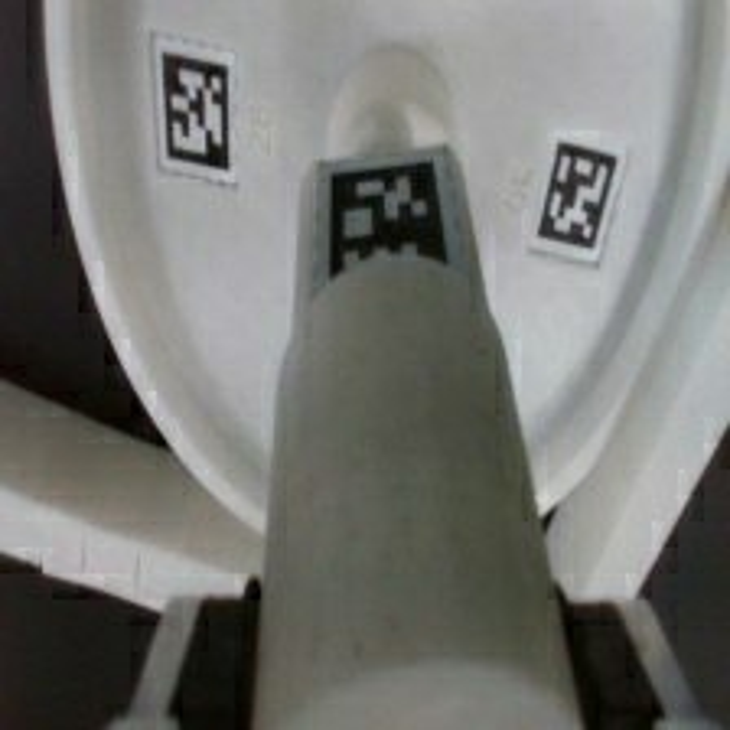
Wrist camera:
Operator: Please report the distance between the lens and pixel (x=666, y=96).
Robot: 16.0 cm.
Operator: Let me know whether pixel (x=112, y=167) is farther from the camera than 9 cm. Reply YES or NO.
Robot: YES.
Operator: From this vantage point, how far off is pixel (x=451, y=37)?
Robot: 15.6 cm.
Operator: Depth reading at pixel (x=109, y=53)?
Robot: 15.9 cm.
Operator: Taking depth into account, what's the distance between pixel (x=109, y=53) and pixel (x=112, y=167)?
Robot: 2.1 cm.
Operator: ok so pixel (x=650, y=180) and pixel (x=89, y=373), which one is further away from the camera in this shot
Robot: Pixel (x=89, y=373).
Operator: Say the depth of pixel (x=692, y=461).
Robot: 17.9 cm.
